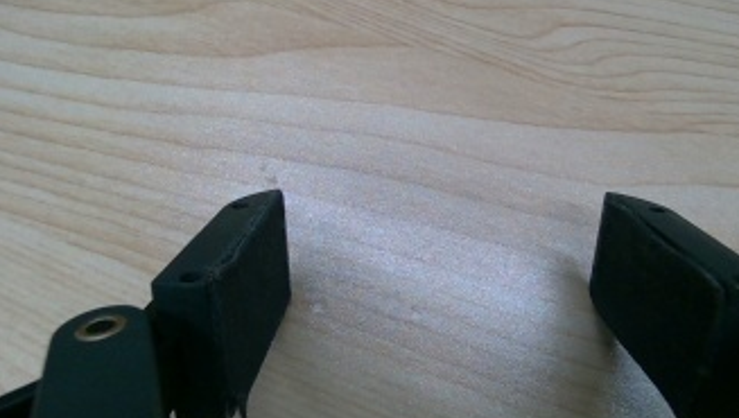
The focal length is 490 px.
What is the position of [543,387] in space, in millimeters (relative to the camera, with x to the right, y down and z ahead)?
(34, 35, 93)

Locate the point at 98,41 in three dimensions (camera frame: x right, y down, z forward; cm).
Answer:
(-7.8, -4.8, 14.6)

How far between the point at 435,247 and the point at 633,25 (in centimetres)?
9.4

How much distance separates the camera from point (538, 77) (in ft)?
0.430

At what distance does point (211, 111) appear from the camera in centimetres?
13.1

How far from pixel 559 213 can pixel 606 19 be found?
0.070 metres

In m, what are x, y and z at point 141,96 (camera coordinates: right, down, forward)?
(-0.061, -0.030, 0.135)

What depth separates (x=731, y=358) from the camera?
0.200 ft

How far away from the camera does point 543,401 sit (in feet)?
0.303

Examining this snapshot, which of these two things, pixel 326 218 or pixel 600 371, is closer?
pixel 600 371

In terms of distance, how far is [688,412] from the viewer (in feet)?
0.213

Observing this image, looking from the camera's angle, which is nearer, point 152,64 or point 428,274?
point 428,274

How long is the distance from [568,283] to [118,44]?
13.8 centimetres

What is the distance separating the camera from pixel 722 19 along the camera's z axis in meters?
0.139

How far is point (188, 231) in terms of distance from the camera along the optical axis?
0.114 metres

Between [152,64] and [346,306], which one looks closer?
[346,306]

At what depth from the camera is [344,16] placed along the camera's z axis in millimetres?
146

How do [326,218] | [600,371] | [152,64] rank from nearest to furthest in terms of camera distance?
[600,371] < [326,218] < [152,64]

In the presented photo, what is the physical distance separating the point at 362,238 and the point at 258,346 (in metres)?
0.040

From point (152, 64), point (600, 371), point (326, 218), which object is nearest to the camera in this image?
point (600, 371)

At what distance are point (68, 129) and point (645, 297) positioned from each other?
0.137m

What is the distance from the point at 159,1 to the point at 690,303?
6.28 inches

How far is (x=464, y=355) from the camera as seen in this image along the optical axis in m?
0.097
